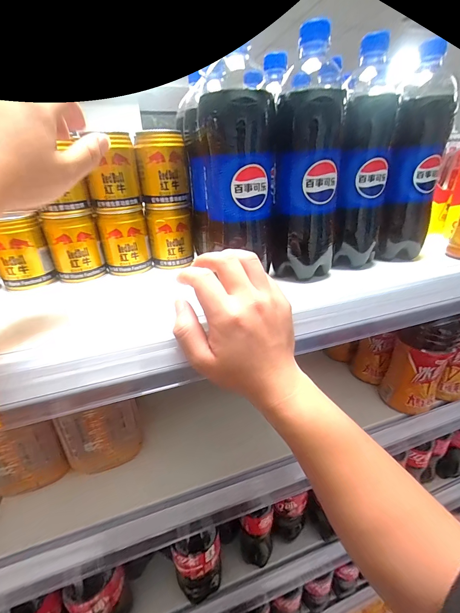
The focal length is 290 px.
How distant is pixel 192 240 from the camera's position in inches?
16.90

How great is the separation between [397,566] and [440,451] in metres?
0.514

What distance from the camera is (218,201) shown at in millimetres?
321

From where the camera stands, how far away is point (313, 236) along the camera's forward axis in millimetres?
351

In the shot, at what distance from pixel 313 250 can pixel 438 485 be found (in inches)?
27.70

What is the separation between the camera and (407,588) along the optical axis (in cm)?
21.3

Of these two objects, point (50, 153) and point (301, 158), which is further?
point (301, 158)

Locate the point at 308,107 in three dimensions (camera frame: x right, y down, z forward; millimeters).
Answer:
(80, -203, 293)

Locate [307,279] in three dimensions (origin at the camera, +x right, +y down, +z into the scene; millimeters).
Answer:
(98, -33, 362)

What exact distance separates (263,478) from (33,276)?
45.4 centimetres

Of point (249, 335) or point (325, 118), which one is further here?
point (325, 118)

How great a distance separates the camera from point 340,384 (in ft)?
2.069

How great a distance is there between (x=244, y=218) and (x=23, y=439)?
374mm

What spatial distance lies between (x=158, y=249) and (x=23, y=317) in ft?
0.621

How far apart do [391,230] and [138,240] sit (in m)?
0.357

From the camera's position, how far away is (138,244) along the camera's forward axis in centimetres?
40.0

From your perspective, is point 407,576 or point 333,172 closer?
point 407,576

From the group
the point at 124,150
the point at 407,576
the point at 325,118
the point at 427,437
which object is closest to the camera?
the point at 407,576

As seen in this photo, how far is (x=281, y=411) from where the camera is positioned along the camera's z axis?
0.783ft

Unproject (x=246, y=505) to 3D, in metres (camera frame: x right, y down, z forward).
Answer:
(0.026, 0.324, 0.469)

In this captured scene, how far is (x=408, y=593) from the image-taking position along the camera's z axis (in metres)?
0.213

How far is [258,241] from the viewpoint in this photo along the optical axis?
341 millimetres

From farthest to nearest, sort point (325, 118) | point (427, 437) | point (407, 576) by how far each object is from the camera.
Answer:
point (427, 437)
point (325, 118)
point (407, 576)
